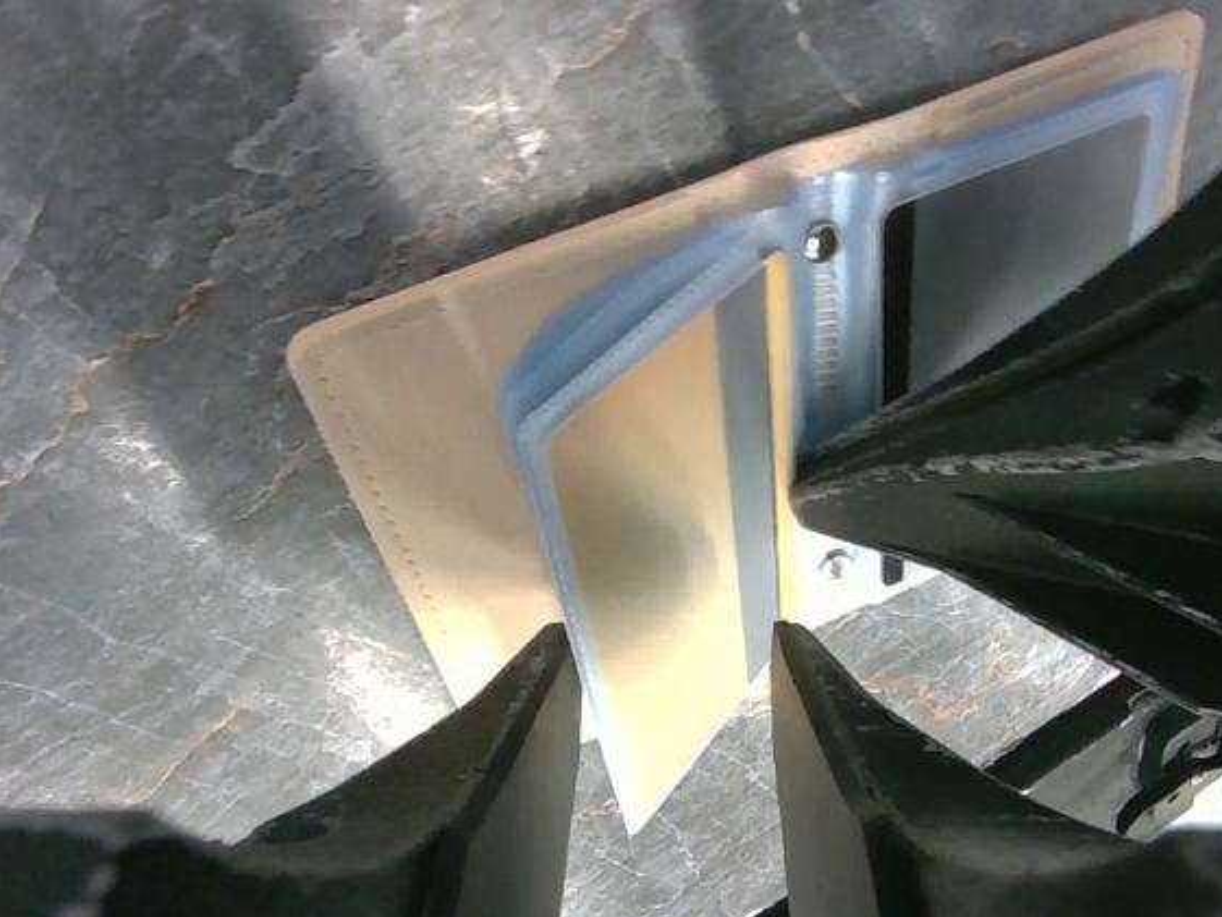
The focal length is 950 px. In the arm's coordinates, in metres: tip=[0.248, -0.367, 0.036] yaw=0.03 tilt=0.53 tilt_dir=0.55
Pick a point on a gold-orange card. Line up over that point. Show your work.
Gold-orange card: at (665, 523)
Where the gripper would land: (629, 579)
Gap right in the image ≈ 0.007 m
Gap up in the image ≈ 0.009 m
Image right, in the arm's axes = (cos(yaw), sin(yaw)) = (cos(0.03), sin(0.03)) = (1.000, 0.030)
Image up, in the arm's axes = (-sin(yaw), cos(yaw)) = (-0.030, 1.000)
Move = gap right · image right + gap up · image up = 0.007 · (1.000, 0.030) + 0.009 · (-0.030, 1.000) = (0.007, 0.009) m
New position = tip + move = (0.248, -0.367) + (0.007, 0.009) = (0.255, -0.358) m
Distance to move = √(0.007² + 0.009²) = 0.011 m
Lined up before moving (within 0.02 m)? 0.011 < 0.02, so yes
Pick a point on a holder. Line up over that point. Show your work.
Holder: at (404, 414)
Where the gripper would land: (629, 579)
Gap right in the image ≈ -0.030 m
Gap up in the image ≈ 0.036 m
Image right, in the arm's axes = (cos(yaw), sin(yaw)) = (cos(0.03), sin(0.03)) = (1.000, 0.030)
Image up, in the arm's axes = (-sin(yaw), cos(yaw)) = (-0.030, 1.000)
Move = gap right · image right + gap up · image up = -0.030 · (1.000, 0.030) + 0.036 · (-0.030, 1.000) = (-0.031, 0.035) m
New position = tip + move = (0.248, -0.367) + (-0.031, 0.035) = (0.217, -0.332) m
Distance to move = √((-0.031)² + 0.035²) = 0.047 m
Lined up before moving (within 0.02 m)? 0.047 ≥ 0.02, so no
